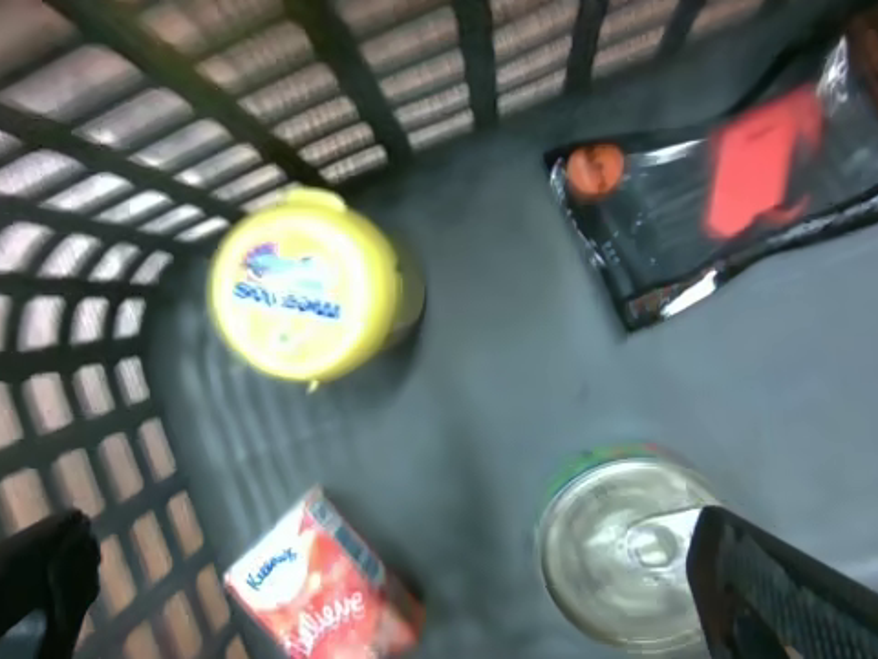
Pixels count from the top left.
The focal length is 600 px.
- the can seen at (626, 496) left or right of hand: right
- fingertip-to-black packet seen at (838, 147) distance (inches): 9.0
- end effector to the can seen at (626, 496) axial (inches): 3.9
